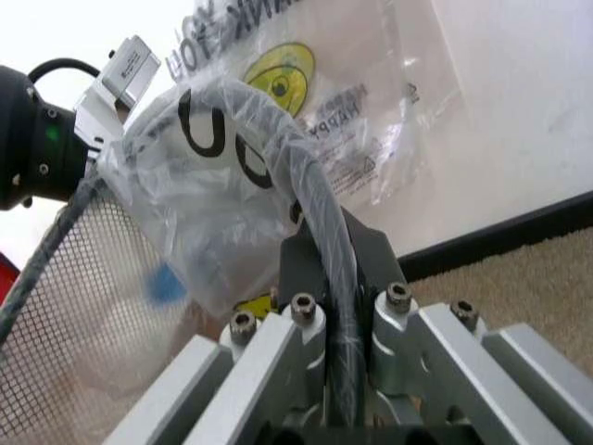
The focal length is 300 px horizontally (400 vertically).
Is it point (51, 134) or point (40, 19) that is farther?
point (40, 19)

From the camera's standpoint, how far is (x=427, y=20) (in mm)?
369

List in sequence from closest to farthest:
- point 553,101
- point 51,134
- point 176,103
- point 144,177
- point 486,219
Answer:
1. point 176,103
2. point 144,177
3. point 51,134
4. point 553,101
5. point 486,219

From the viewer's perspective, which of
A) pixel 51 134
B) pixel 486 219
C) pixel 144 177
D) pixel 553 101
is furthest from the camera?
pixel 486 219

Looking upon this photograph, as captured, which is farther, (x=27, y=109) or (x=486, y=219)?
(x=486, y=219)

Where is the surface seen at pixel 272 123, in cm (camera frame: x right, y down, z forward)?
(-0.8, -2.9, 11.5)

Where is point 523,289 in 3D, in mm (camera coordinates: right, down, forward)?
(360, 74, 467)

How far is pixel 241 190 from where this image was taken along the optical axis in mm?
160

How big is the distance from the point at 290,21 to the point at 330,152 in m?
0.14

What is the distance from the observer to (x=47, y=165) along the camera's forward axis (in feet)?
0.65

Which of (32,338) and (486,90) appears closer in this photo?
(32,338)

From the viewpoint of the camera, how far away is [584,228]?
470 millimetres

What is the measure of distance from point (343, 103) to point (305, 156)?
33.3 cm

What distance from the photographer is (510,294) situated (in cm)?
47.3

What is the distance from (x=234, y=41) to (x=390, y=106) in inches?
8.57

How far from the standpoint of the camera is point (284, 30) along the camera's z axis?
1.268 feet

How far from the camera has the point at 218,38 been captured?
0.38 m

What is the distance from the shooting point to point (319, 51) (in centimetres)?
39.5

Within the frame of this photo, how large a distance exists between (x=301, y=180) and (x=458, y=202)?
0.46 m

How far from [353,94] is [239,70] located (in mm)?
155

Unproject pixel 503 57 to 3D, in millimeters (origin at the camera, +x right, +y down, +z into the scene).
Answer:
(270, -162, 383)

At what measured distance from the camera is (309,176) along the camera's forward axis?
4.20 inches

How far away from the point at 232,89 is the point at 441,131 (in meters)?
0.40
